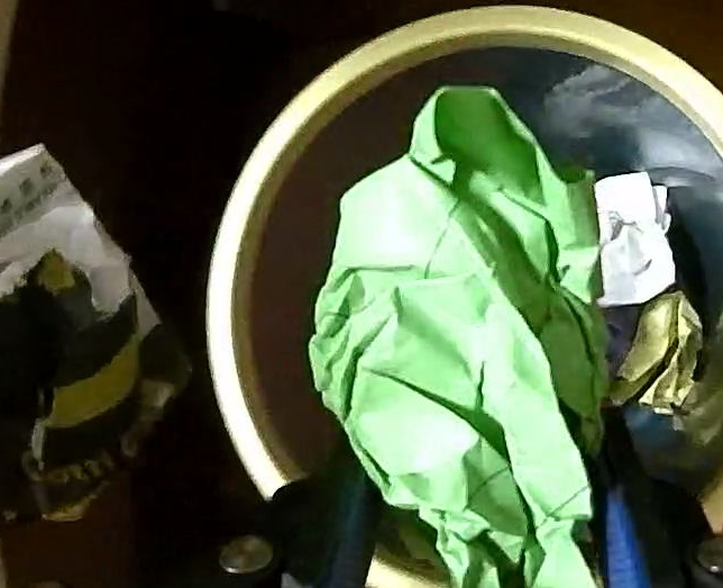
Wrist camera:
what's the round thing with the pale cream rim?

looks like a waste bin

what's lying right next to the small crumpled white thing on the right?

a crumpled yellowish-gold piece

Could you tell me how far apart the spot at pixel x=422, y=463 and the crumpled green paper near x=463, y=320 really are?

2.3cm

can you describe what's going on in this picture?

a gripper is at the bottom of the view, with a big crumpled green sheet between its fingers, over a round container with a pale rim. there are small crumpled white and gold pieces inside the container. off to the left, outside it, is a crumpled wrapper in white, black and yellow.

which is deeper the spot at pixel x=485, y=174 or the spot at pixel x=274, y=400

The spot at pixel x=274, y=400

